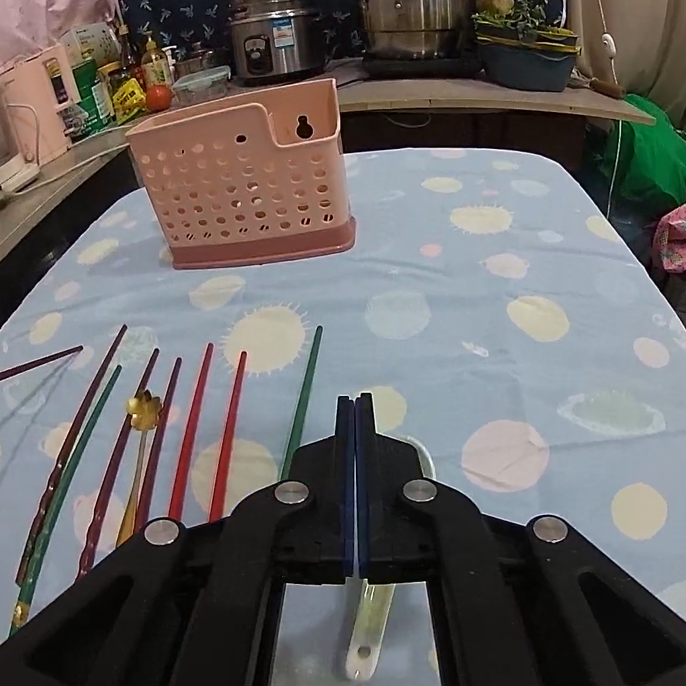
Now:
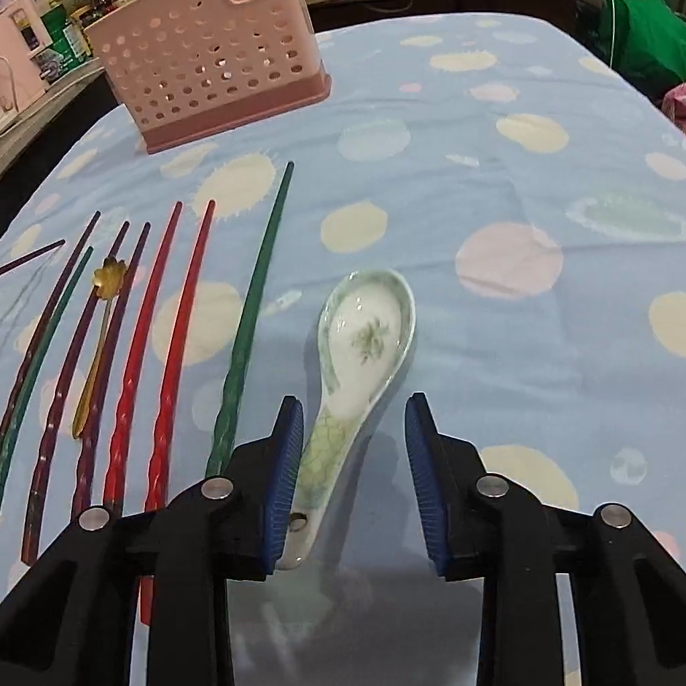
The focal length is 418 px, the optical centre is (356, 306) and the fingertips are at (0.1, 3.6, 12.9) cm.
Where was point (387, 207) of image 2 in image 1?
[406, 394]
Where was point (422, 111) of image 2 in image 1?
[441, 284]
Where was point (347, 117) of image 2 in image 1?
[373, 280]
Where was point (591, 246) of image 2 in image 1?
[574, 443]
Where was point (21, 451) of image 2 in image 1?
[54, 556]
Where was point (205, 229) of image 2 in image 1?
[238, 383]
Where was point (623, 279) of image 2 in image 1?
[596, 473]
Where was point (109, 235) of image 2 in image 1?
[137, 356]
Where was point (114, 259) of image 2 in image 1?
[148, 392]
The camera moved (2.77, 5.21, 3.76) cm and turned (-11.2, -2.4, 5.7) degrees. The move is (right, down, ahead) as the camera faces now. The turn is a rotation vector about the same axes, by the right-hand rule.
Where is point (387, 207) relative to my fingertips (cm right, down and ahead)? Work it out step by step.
Match in image 1: (406, 394)
Lens distortion: small
With the camera's turn undone = (406, 394) rotated by (11.2, 2.4, -5.7) degrees = (427, 305)
Parallax in y = 305 − 207 = 98 px
Pixels from centre = 305 − 306 = -1 px
Depth = (focal length × move down − pixels from centre × move ahead) / parallax = (418 × 5.21 − (-1) × 3.76) / 98 = (2177.78 − (-3.76)) / 98 = 2181.54 / 98 = 22.3 cm
Right of the camera ≈ 1.7 cm
Down from the camera ≈ -5.4 cm
Offset = (right, down, depth) − fingertips = (1.7, -5.4, 22.3) − (0.1, 3.6, 12.9) = (1.6, -9.0, 9.4) cm
Is that point where the fingertips would close? no
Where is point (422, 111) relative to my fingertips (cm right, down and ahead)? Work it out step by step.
Match in image 1: (441, 284)
Lens distortion: too large to triangulate
Depth by eye ≈ 27.0 cm
Right of the camera ≈ 4.7 cm
Down from the camera ≈ -13.8 cm
Offset = (right, down, depth) − fingertips = (4.7, -13.8, 27.0) − (0.1, 3.6, 12.9) = (4.6, -17.4, 14.1) cm
Is that point where the fingertips would close? no
